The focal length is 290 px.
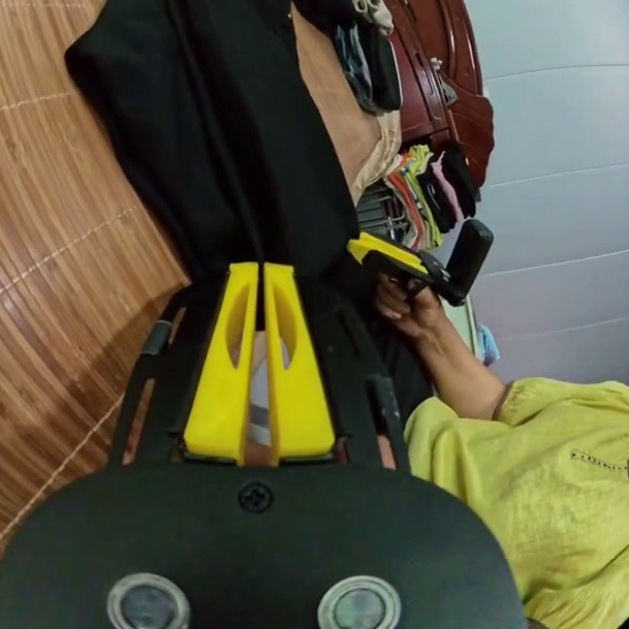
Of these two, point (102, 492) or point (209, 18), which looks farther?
point (209, 18)

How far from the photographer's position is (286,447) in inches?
2.61

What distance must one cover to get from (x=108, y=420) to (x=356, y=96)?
95.8cm

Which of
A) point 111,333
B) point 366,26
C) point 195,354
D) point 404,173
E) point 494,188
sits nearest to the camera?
point 195,354

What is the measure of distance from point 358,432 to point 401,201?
1232 mm

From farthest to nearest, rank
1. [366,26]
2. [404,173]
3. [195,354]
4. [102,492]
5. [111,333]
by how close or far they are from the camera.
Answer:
[404,173] → [366,26] → [111,333] → [195,354] → [102,492]

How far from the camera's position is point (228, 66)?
14.4 centimetres

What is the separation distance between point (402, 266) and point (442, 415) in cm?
24.9

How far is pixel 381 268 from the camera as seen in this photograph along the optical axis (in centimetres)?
34.6

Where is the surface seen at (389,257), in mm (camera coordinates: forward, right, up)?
(337, 90, 64)

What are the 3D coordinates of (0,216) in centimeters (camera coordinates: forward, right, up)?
(6.0, -11.4, 3.2)

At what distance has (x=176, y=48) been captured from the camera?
0.391 ft

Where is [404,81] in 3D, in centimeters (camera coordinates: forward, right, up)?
(98.8, 44.4, 96.7)

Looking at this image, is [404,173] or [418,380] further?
[404,173]

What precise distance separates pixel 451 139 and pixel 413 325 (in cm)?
116.2

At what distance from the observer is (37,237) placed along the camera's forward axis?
0.076 meters

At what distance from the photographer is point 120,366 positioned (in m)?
0.111

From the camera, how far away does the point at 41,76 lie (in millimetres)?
62

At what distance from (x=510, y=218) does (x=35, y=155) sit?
1960mm

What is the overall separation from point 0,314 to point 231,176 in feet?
0.466

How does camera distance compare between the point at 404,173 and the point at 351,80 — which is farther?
the point at 404,173

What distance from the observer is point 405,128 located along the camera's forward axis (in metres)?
1.117

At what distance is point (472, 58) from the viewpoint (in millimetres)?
961
